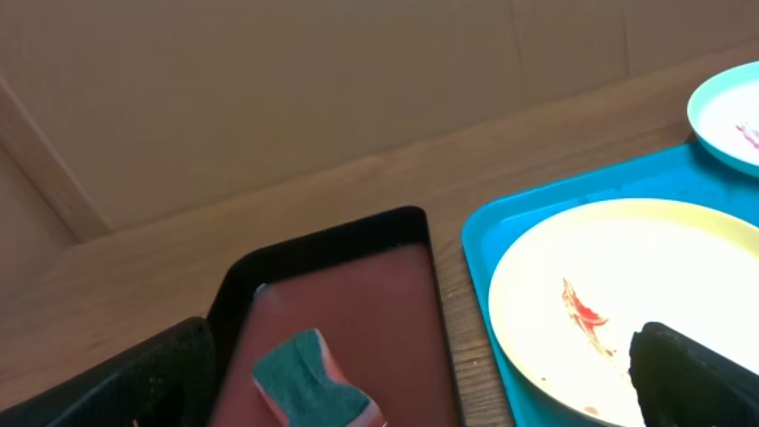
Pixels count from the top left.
Prompt: To get my fingers lined up with the sponge at <311, 398>, which way and how far do I move sideways? Report lengths in m.
Response: 0.068 m to the left

Prompt: Up or down, going by the wrist camera, to point the end effector at the sponge at <311, 398>?
Response: down

Prompt: How far ahead of the fingertips, along the gripper's axis, is the sponge at <311, 398>? Report lengths in m.
Response: 0.107 m

